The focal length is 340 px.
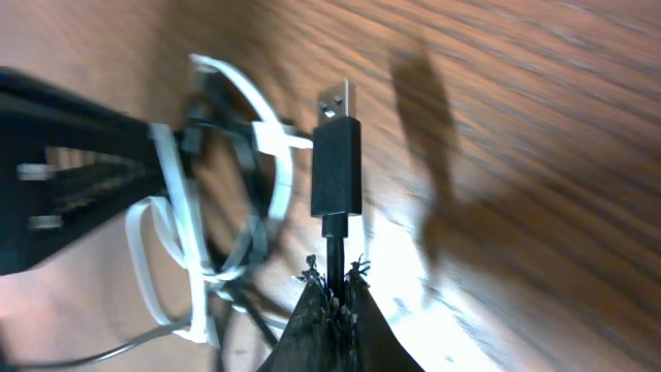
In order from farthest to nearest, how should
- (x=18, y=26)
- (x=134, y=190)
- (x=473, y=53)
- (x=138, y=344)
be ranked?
(x=18, y=26) > (x=138, y=344) > (x=134, y=190) > (x=473, y=53)

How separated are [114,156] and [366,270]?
0.114 meters

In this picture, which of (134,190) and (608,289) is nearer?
(608,289)

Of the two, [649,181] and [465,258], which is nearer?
[649,181]

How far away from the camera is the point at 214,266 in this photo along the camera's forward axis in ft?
0.596

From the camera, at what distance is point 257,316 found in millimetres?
165

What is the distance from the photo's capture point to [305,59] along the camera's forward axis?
142 mm

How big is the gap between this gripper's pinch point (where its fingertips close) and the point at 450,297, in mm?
46

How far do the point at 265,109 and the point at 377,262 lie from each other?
0.273ft

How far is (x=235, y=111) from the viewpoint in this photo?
16.6 cm

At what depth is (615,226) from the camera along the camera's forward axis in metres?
0.089

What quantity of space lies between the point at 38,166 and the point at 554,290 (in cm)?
17.5

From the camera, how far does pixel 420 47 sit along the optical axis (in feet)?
0.376

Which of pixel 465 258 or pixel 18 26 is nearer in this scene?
pixel 465 258

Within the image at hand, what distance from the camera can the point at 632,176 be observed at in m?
0.086

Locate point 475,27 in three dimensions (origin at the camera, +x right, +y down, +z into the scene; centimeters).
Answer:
(4.7, -5.0, 10.5)

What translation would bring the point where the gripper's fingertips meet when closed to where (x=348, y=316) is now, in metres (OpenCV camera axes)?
(0.005, -0.006, -0.021)

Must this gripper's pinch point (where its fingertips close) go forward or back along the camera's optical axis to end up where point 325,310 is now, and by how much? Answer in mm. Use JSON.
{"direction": "back", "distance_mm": 17}

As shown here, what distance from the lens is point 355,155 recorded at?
9.3cm

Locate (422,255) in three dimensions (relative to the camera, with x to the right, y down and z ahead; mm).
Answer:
(34, 25, 118)

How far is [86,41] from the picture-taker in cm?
25.4

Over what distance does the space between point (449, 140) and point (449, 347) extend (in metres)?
0.071

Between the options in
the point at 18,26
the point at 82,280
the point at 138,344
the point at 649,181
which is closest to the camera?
the point at 649,181

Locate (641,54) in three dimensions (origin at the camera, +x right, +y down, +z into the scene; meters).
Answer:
(0.080, -0.033, 0.084)

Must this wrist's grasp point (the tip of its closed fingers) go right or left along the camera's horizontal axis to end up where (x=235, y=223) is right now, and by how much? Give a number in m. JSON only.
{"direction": "left", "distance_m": 0.046}

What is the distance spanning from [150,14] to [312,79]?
0.444 feet

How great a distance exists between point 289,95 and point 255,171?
39mm
